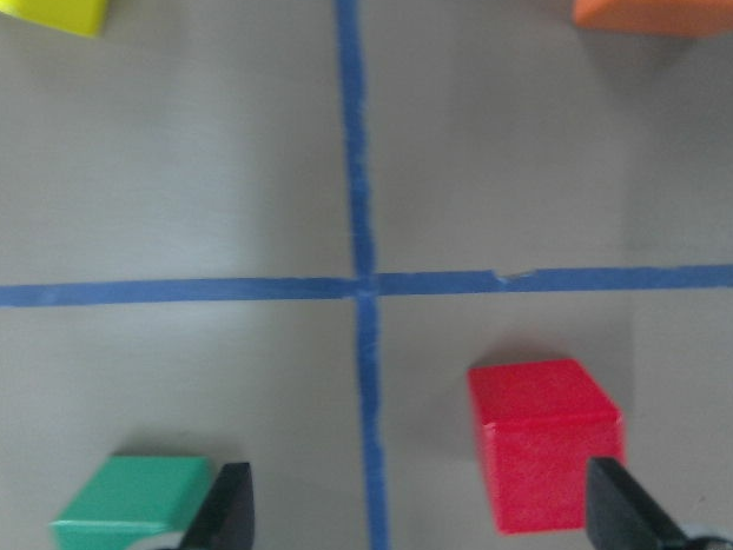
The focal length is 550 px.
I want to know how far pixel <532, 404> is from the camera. The depth is 204 mm.
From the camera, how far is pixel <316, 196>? Maybe 222 mm.
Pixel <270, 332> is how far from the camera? Maybe 239 mm.
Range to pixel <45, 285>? Its depth is about 238 mm.
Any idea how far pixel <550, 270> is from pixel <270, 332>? Around 122 mm.
